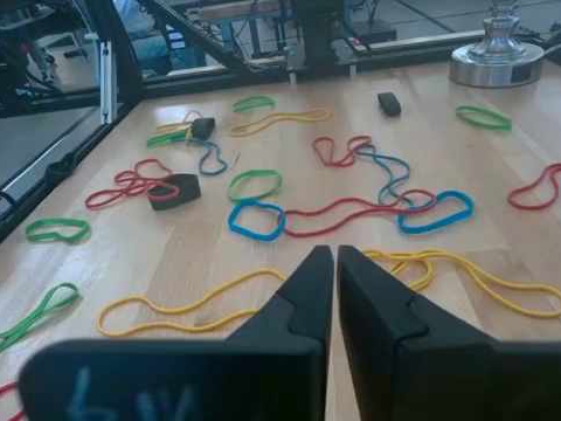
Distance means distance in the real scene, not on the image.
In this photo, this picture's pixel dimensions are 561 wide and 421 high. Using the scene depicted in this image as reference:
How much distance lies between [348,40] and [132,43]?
1.300 feet

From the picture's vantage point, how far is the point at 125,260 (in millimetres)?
339

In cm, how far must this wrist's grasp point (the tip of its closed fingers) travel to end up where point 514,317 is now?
18.5

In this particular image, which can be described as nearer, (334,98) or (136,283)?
(136,283)

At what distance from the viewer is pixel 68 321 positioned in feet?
0.948

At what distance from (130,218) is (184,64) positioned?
20.54 inches

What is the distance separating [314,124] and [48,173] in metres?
0.348

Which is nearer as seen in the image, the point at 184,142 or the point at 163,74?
the point at 184,142

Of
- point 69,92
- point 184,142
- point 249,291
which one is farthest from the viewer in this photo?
point 69,92

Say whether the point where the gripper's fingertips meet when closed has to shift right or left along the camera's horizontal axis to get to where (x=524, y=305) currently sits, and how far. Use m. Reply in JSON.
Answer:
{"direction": "right", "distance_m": 0.140}

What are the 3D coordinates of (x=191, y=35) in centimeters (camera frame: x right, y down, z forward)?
(-15.3, -30.1, 65.8)

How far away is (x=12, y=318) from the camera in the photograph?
0.989ft

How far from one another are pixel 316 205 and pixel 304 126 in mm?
188

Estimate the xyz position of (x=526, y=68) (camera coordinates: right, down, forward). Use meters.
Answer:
(0.341, -0.197, 0.507)

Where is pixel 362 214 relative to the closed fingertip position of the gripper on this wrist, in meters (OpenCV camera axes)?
(0.059, -0.014, 0.229)

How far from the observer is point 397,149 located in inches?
16.79

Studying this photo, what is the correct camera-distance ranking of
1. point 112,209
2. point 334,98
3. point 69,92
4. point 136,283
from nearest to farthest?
1. point 136,283
2. point 112,209
3. point 334,98
4. point 69,92

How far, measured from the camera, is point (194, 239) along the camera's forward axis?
0.347m

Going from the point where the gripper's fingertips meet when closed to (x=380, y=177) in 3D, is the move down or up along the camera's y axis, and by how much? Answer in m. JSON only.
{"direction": "up", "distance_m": 0.052}

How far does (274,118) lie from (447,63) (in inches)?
13.19

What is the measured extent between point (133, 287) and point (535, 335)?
28.3cm

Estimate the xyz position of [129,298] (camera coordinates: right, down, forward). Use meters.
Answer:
(-0.116, 0.068, 0.298)

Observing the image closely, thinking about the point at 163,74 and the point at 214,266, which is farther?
the point at 163,74

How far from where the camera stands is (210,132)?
0.539m

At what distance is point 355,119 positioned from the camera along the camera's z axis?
1.666 ft

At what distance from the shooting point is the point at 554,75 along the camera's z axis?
53.2 cm

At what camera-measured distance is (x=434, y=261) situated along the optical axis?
0.916ft
